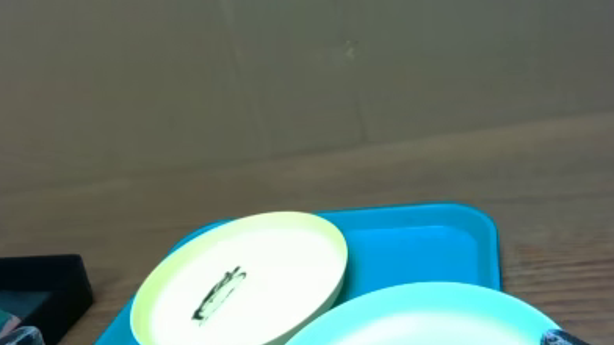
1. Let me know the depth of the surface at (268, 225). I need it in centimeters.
48.5 centimeters
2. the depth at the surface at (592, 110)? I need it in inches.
21.6 inches
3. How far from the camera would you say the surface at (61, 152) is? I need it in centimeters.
81.1 centimeters
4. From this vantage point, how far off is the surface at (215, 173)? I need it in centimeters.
69.5 centimeters
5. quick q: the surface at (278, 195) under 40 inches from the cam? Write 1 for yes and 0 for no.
1
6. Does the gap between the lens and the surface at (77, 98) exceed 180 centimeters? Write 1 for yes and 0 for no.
0
